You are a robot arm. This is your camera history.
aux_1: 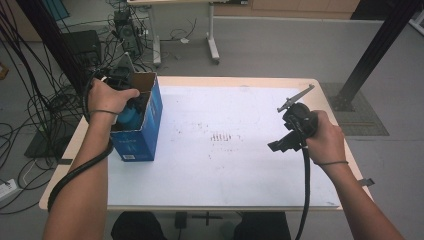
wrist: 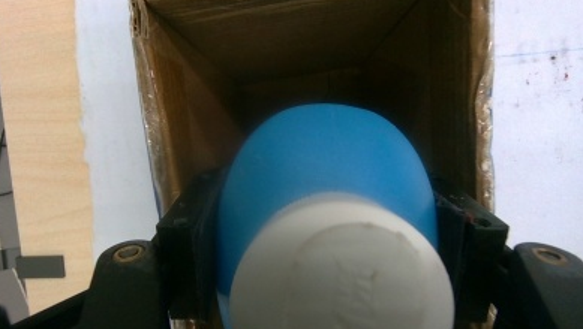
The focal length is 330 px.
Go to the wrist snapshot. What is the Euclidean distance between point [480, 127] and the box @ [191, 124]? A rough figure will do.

Roughly 10 cm.

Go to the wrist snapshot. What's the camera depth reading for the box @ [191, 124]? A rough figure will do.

Roughly 12 cm.

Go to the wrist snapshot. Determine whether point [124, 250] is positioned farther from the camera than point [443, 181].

No.

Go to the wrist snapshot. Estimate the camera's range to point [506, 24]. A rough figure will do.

Roughly 25 cm.

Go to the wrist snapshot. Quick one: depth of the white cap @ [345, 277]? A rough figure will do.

Roughly 6 cm.

